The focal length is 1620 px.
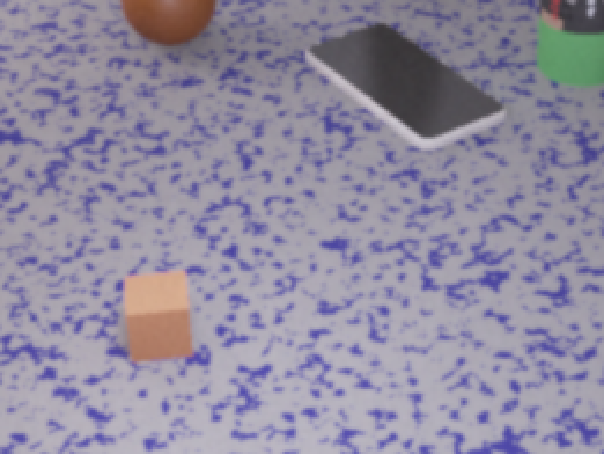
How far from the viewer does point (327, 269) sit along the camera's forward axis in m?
0.931

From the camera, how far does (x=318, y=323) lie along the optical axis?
2.931 feet

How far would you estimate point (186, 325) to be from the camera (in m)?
0.863

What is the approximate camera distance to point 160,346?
86.9cm

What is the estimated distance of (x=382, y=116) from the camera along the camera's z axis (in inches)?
41.37

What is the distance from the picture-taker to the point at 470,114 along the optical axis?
104.3 centimetres

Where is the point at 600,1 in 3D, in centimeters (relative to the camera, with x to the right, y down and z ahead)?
(19.5, -14.7, 104.2)

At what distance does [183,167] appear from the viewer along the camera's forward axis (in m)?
1.020

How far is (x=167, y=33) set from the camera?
1.112m

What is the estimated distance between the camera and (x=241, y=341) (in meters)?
0.884
